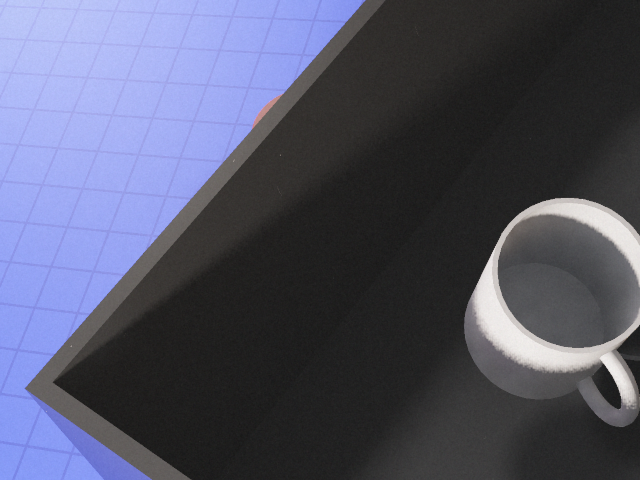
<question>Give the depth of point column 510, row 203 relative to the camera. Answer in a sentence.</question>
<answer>The distance from the camera to point column 510, row 203 is 1.049 m.</answer>
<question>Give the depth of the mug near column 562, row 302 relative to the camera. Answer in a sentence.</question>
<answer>The distance from the camera to the mug near column 562, row 302 is 0.885 m.</answer>
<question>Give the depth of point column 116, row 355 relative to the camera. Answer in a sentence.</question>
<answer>The distance from the camera to point column 116, row 355 is 0.830 m.</answer>
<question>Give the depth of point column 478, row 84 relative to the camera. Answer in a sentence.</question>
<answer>The distance from the camera to point column 478, row 84 is 1.034 m.</answer>
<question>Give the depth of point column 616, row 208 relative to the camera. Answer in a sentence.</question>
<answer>The distance from the camera to point column 616, row 208 is 1.026 m.</answer>
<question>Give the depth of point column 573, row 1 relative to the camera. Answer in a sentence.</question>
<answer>The distance from the camera to point column 573, row 1 is 1.097 m.</answer>
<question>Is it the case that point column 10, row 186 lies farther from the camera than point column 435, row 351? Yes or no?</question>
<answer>yes</answer>
